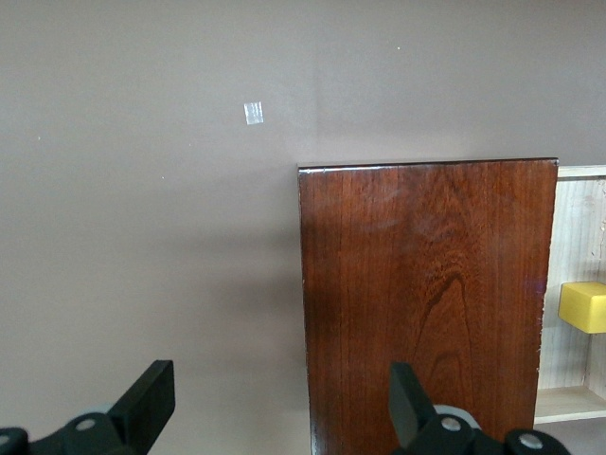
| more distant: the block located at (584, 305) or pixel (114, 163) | Pixel (114, 163) |
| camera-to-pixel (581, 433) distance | 26.4 in |
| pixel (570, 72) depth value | 21.2 in |
